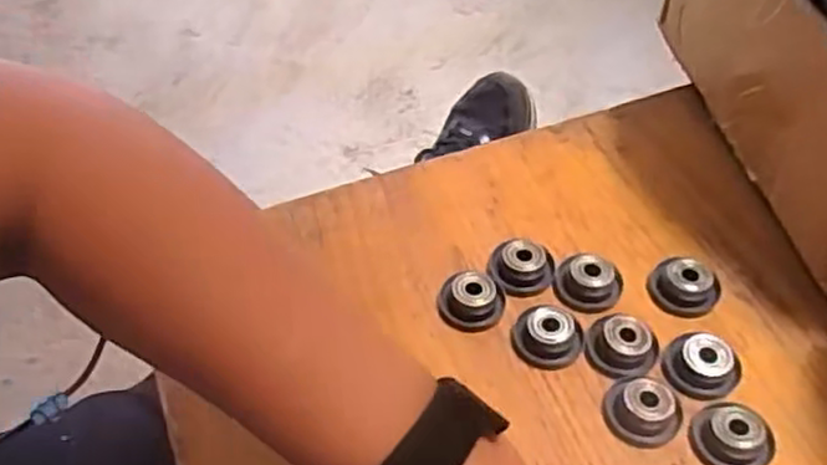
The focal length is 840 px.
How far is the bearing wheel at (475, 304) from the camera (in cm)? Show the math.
Endpoints: (436, 301), (505, 301)
True size ≈ 3.5 cm
Apparent size = 505 − 436 = 69 px
Depth = focal length × true size ÷ apparent size = 840 × 3.5 ÷ 69 = 42.6 cm
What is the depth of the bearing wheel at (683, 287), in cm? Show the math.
Endpoints: (646, 286), (720, 286)
True size ≈ 3.7 cm
Apparent size = 720 − 646 = 74 px
Depth = focal length × true size ÷ apparent size = 840 × 3.7 ÷ 74 = 42.0 cm
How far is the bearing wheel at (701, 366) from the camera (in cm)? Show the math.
Endpoints: (661, 366), (741, 366)
True size ≈ 3.7 cm
Apparent size = 741 − 661 = 80 px
Depth = focal length × true size ÷ apparent size = 840 × 3.7 ÷ 80 = 38.9 cm
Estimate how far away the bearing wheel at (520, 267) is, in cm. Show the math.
Endpoints: (487, 266), (554, 266)
True size ≈ 3.5 cm
Apparent size = 554 − 487 = 67 px
Depth = focal length × true size ÷ apparent size = 840 × 3.5 ÷ 67 = 43.9 cm
